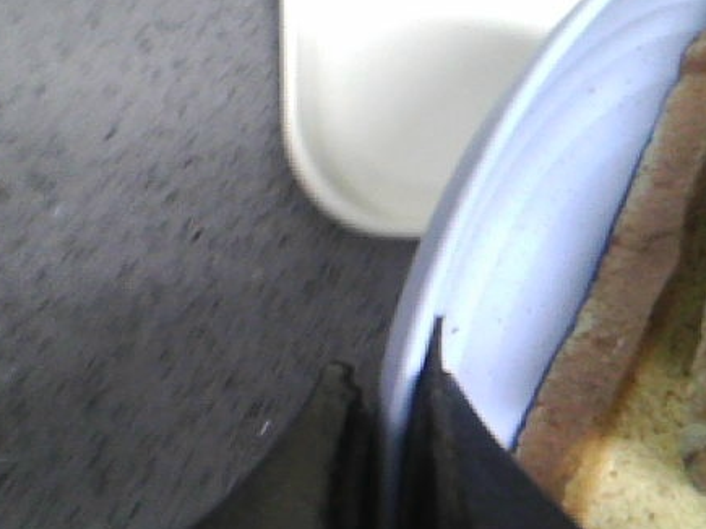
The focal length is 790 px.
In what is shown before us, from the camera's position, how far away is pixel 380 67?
0.265m

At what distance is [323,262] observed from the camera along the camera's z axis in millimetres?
242

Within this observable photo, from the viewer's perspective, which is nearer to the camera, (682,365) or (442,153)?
(682,365)

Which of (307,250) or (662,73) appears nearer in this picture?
(662,73)

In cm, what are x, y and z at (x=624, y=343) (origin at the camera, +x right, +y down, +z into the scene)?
(5.3, 1.6, 15.5)

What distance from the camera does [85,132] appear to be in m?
0.221

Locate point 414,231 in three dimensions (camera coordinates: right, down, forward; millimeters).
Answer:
(19, -10, 243)

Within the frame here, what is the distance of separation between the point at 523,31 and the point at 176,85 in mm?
135

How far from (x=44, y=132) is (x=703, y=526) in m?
0.184

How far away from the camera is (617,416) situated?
14.9 centimetres

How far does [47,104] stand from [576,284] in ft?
0.483

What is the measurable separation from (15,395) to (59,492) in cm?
2.6

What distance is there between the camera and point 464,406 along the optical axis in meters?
0.105

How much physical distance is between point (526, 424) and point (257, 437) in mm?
93

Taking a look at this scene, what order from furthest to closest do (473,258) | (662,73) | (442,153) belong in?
(442,153)
(662,73)
(473,258)

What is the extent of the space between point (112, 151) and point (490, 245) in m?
0.121

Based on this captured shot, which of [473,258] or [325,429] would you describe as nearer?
[325,429]

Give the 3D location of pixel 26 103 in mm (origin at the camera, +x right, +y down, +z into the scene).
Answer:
(-86, -43, 216)

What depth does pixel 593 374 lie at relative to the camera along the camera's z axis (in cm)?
15.5

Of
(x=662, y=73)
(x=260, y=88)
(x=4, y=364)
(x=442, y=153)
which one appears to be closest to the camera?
(x=662, y=73)

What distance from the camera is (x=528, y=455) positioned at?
0.151m

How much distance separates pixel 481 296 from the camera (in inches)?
5.88

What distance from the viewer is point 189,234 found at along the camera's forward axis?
8.92 inches
